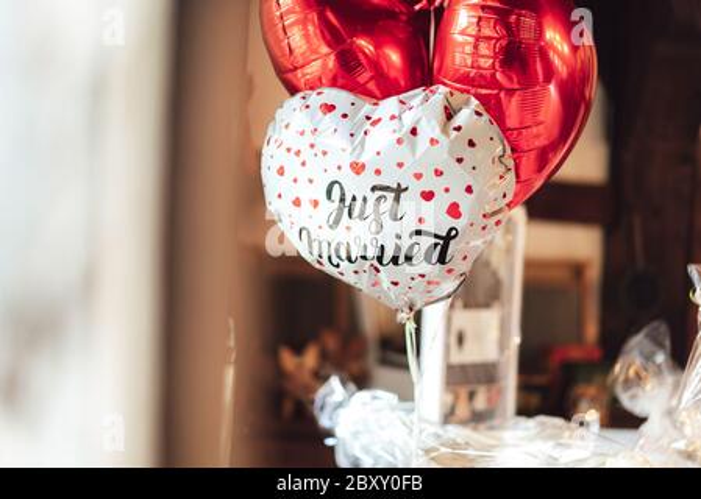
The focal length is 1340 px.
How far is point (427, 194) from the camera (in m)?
1.958
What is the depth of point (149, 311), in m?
2.417
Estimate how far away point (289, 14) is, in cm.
211.9
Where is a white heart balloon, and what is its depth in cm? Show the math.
Location: (389, 189)
Edges: (261, 158), (505, 214)
Size in the image = √((505 − 261)² + (214 − 158)²) = 250 px
Physical size ≈ 37.0 cm
Depth = focal length × physical size / size in the image = 1340 × 37.0 / 250 = 198.3 cm
